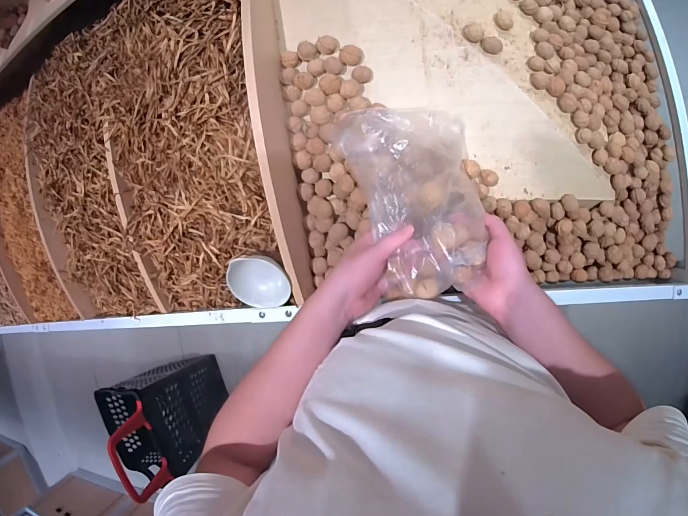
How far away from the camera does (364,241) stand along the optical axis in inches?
19.13

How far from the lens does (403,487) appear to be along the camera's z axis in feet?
0.70

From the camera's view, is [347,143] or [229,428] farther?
[347,143]

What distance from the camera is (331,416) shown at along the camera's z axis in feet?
1.03

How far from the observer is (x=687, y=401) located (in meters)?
1.02

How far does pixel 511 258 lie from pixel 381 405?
0.769ft

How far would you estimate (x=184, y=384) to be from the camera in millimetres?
1293

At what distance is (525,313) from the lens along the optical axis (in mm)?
389

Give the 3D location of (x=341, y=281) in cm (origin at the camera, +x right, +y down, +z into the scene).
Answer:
(-0.3, 2.7, 43.1)

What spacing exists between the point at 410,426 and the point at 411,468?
0.04 metres

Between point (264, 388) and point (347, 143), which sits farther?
point (347, 143)

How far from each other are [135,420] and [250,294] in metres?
0.70

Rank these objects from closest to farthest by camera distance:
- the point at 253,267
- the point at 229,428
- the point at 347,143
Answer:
the point at 229,428 → the point at 347,143 → the point at 253,267

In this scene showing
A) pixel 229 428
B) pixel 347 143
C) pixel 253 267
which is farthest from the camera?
pixel 253 267

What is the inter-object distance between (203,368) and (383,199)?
4.219 ft

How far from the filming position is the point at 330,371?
0.37m

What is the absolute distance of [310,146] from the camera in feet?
1.93

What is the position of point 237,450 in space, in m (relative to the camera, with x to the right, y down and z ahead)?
(-0.124, 0.209, 0.365)

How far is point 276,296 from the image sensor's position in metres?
0.63

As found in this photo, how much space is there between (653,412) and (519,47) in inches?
22.27

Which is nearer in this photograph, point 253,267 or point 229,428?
point 229,428

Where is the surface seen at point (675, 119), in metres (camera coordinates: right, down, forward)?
(0.591, -0.291, 0.453)

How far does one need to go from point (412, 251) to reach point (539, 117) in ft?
1.04
